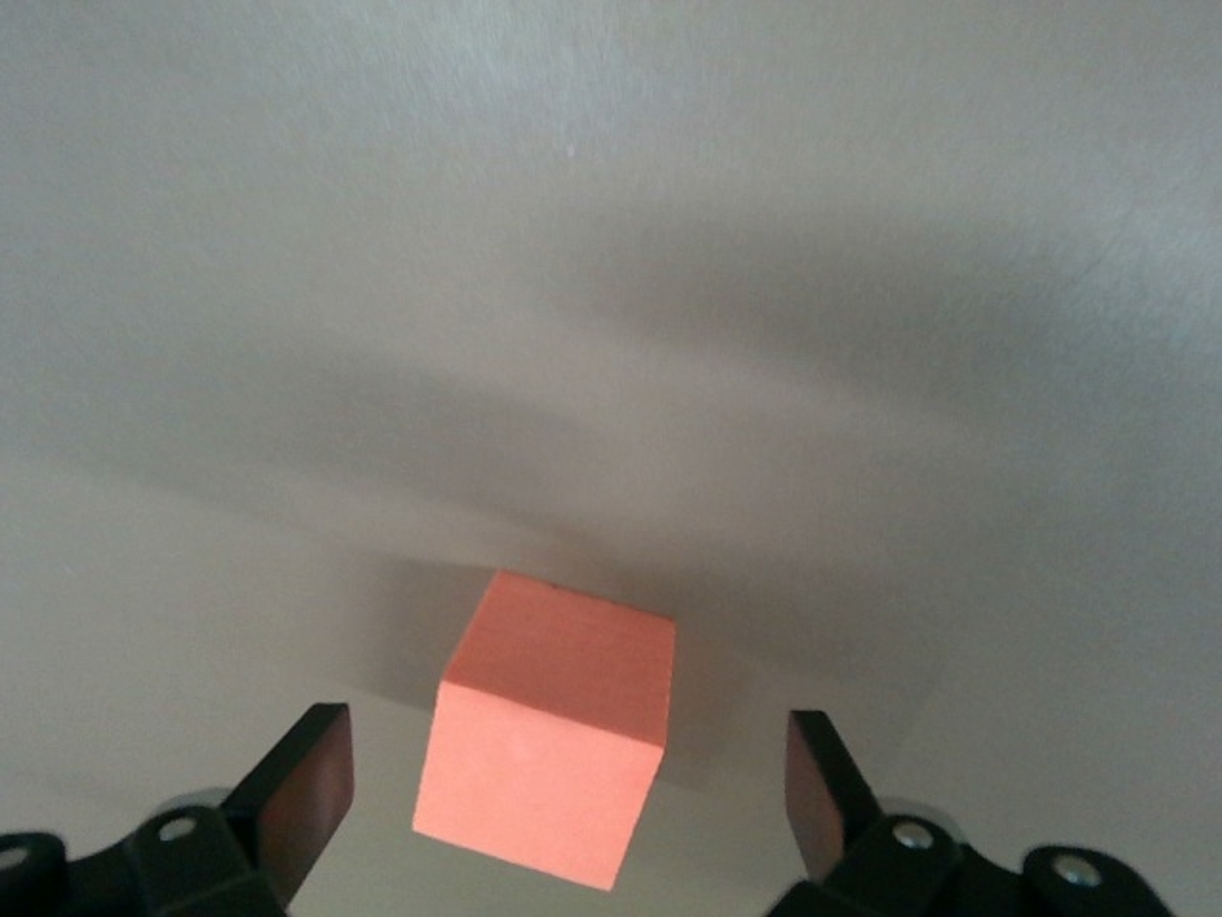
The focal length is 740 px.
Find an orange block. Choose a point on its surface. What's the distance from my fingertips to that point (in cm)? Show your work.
Where the fingertips would meet: pixel (570, 746), depth ~ 16.4 cm
Orange block: pixel (554, 696), depth ~ 20.2 cm
Forward = object depth - fingertip depth = 20.2 - 16.4 = 3.8 cm
Right of the fingertips ~ -0.7 cm
Down from the fingertips ~ 0.1 cm
Total distance = sqrt(forward**2 + right**2 + down**2) = sqrt(3.8**2 + (-0.7)**2 + 0.1**2) = 3.9 cm
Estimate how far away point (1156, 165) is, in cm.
18.3
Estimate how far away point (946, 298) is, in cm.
20.1
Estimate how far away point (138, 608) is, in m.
0.27
